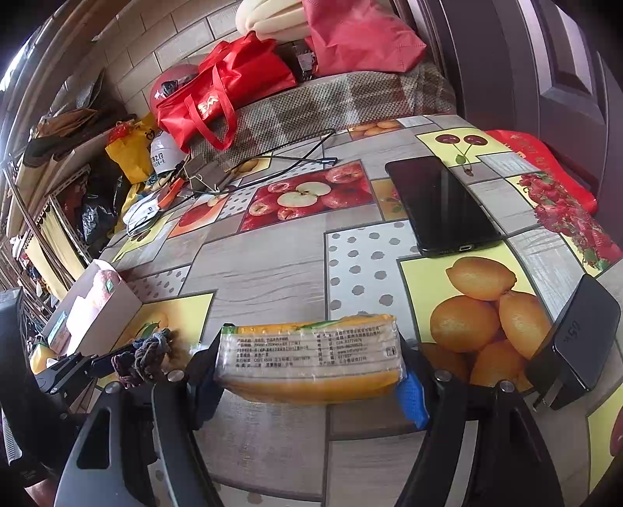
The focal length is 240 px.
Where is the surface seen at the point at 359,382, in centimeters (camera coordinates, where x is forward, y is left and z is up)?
(7.6, -1.8, -4.1)

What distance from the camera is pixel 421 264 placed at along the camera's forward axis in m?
0.165

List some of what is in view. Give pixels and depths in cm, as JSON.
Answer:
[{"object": "yellow pack", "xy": [310, 353], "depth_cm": 8.5}]

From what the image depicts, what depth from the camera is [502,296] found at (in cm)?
12.2

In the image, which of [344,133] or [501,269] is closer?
[501,269]

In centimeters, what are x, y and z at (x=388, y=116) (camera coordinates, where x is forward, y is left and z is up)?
(46.2, -18.6, 34.4)

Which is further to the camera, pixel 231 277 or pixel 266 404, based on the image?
pixel 231 277

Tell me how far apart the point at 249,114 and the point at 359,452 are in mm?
666

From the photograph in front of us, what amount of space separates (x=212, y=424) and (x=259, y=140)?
622 millimetres

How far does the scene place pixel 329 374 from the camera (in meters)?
0.079

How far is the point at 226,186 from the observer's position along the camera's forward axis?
0.427 m

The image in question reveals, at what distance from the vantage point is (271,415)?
11.9 cm

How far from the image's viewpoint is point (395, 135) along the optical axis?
1.120 feet

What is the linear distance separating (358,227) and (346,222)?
1.4cm

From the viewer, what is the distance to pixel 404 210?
0.213 metres

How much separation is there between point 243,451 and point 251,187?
14.17 inches

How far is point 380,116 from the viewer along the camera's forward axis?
46.7 centimetres

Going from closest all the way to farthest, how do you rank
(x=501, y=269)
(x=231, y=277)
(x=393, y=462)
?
(x=393, y=462) → (x=501, y=269) → (x=231, y=277)
